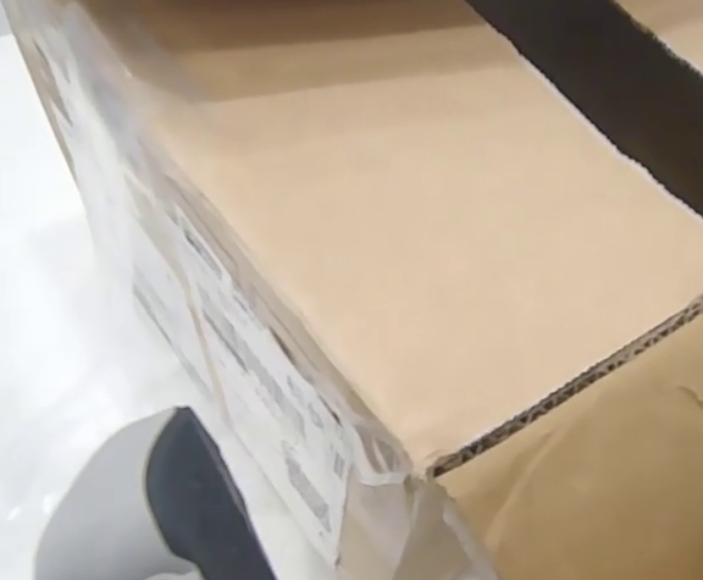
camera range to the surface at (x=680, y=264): 12.6 centimeters
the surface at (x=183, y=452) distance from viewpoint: 10.2 centimeters
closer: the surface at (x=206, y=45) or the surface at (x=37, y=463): the surface at (x=206, y=45)
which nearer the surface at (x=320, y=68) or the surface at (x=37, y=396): the surface at (x=320, y=68)
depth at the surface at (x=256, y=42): 16.5 centimeters
